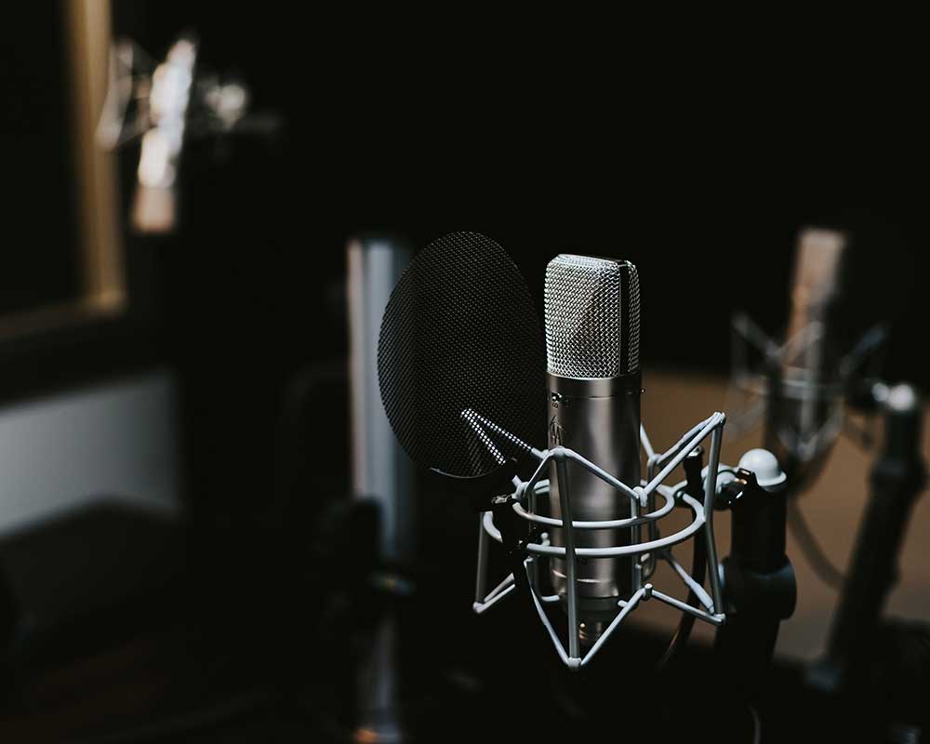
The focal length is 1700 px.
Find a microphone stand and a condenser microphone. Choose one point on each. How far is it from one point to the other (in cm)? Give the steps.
Microphone stand: pixel (753, 581), depth ≈ 92.8 cm
Condenser microphone: pixel (595, 418), depth ≈ 87.4 cm
Offset across the image ≈ 12.8 cm
Depth offset = 92.8 - 87.4 = 5.4 cm
Total distance = √(offset across the image² + depth offset²) = √(12.8² + 5.4²) = 13.9 cm
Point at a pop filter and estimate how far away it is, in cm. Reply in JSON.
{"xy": [463, 357], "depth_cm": 87.9}
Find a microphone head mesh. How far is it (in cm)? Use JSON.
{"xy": [591, 317], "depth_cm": 87.2}
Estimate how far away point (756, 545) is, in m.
0.939
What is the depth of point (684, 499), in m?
0.894
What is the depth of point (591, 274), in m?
0.871
